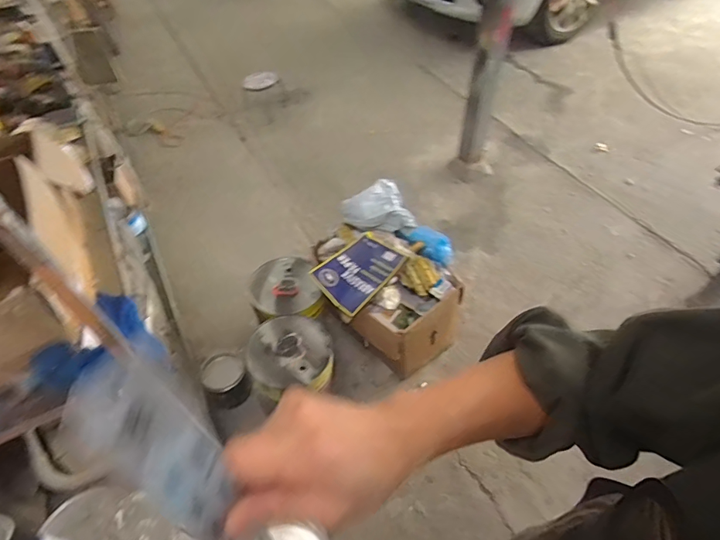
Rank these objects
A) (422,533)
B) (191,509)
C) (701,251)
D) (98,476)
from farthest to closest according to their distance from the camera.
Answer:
1. (701,251)
2. (422,533)
3. (98,476)
4. (191,509)

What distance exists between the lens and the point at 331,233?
5.555ft

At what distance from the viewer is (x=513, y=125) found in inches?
103.14

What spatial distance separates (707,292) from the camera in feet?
5.601

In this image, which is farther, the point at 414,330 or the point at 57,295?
the point at 414,330

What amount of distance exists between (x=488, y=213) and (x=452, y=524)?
54.37 inches

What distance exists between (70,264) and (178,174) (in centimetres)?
161.5

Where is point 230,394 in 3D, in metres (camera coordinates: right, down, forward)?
(-0.457, 0.440, 1.539)

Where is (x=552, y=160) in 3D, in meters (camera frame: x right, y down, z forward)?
(1.069, -0.609, 2.436)

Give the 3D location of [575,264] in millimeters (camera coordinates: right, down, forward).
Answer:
(998, -28, 2030)

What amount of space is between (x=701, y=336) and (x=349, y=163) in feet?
7.428

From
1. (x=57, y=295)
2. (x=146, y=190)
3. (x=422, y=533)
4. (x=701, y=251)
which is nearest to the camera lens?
(x=57, y=295)

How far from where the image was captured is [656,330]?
315mm

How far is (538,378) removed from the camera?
0.330m

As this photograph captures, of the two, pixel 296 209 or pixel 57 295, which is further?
pixel 296 209

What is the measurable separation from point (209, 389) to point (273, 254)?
0.810m

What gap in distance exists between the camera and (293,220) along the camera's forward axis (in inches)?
89.96

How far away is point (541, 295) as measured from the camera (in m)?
1.940

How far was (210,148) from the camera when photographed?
2.678 m

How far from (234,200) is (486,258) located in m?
1.289

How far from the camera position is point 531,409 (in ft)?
1.117

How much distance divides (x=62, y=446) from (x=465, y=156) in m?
2.156

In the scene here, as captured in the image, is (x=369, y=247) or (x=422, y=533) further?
(x=369, y=247)
